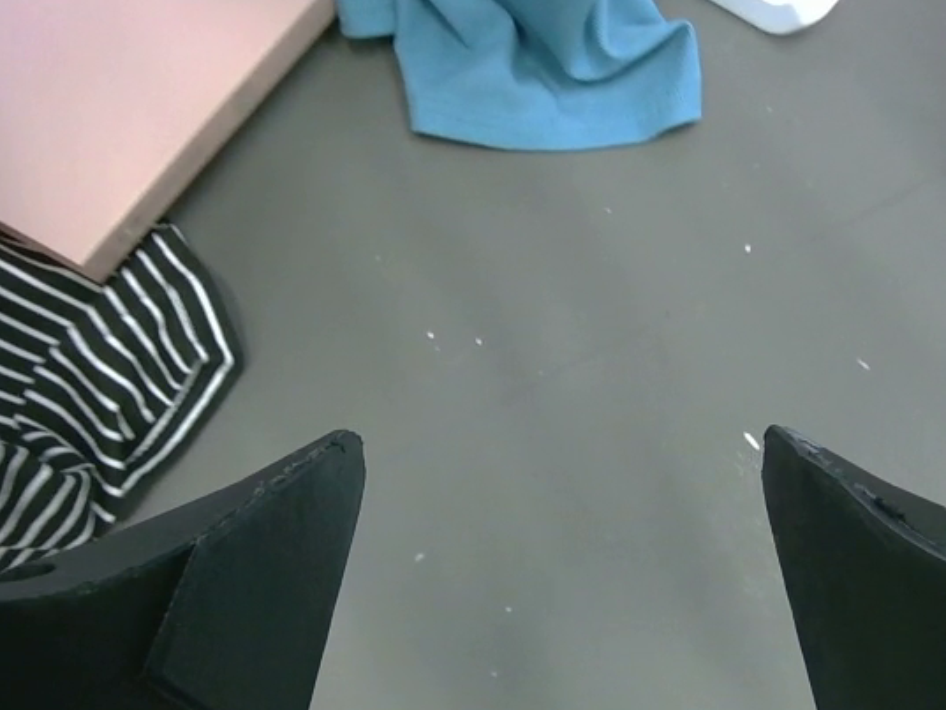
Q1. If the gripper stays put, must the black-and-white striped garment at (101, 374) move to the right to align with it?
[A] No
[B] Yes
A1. B

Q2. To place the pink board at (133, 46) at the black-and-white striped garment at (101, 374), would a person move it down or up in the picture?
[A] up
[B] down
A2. B

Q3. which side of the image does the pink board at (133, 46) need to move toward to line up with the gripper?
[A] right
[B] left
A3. A

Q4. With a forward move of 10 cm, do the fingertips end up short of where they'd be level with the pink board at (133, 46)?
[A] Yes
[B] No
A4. A

